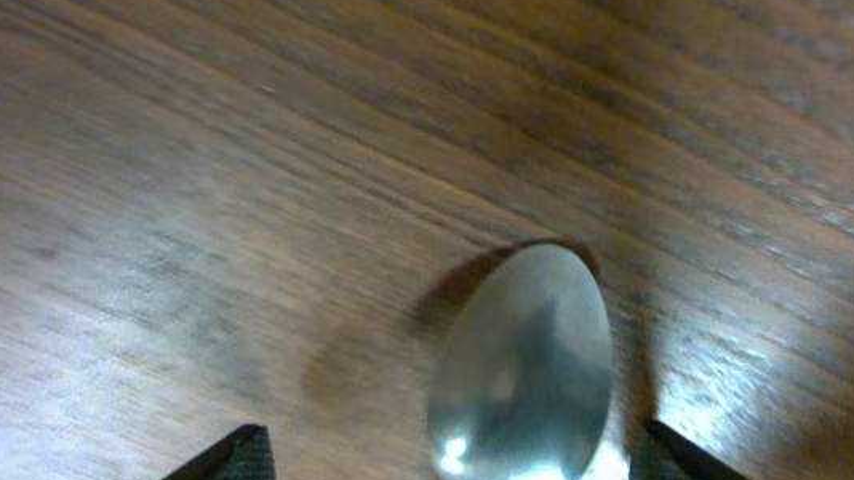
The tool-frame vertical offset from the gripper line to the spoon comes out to 19 millimetres up.
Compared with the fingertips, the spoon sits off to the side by 11 millimetres to the right.
